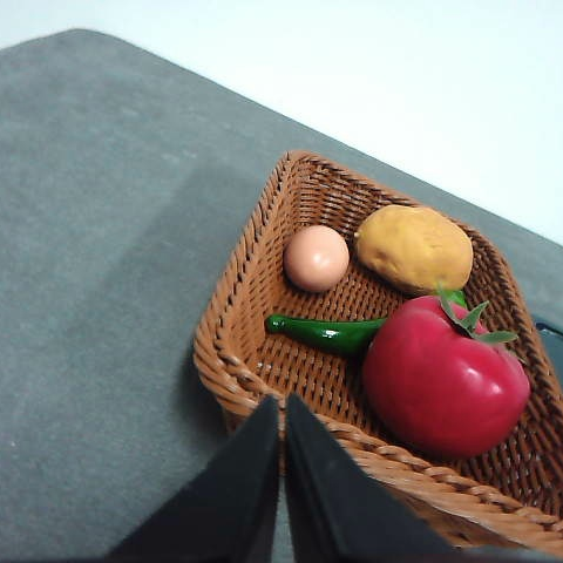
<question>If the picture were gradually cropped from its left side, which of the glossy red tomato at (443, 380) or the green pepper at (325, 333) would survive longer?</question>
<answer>the glossy red tomato</answer>
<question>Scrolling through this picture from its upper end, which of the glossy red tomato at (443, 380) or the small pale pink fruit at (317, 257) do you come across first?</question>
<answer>the small pale pink fruit</answer>
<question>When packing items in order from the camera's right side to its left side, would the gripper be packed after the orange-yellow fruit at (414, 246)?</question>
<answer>yes</answer>
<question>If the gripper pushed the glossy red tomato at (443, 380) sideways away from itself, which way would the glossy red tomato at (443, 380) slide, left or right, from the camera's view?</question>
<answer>right</answer>
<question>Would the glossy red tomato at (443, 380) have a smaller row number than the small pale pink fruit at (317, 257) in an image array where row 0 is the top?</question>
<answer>no</answer>
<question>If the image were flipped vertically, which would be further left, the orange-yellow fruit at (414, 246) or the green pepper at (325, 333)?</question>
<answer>the green pepper</answer>
